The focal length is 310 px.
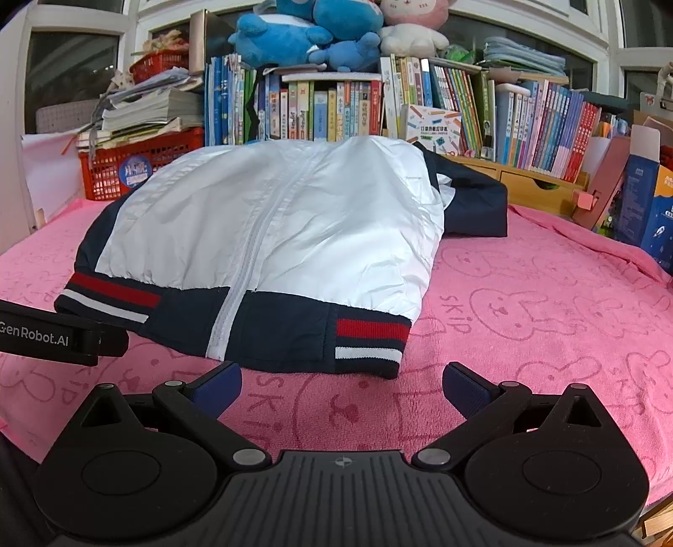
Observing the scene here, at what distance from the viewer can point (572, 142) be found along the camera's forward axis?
0.515m

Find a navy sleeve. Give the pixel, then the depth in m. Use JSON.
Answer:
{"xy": [475, 202], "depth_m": 0.389}

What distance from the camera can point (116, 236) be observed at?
0.255 meters

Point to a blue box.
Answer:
(648,210)

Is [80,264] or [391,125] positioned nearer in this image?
[80,264]

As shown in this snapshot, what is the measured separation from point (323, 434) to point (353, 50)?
0.648m

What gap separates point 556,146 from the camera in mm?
534

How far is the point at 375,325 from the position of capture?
209mm

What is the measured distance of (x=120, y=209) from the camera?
0.905 feet

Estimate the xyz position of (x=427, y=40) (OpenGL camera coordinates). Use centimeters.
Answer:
(17.4, 51.9, -48.2)

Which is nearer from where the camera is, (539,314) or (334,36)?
(539,314)

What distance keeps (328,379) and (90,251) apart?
27.6cm

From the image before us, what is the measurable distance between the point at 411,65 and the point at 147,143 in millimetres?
586

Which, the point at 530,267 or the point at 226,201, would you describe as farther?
the point at 530,267

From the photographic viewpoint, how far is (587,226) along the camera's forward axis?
47.6 centimetres

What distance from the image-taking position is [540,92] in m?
0.471

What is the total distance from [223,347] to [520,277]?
0.320 meters

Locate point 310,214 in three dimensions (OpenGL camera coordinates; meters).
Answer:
(-0.028, 0.064, -0.260)

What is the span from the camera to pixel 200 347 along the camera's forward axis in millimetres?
195
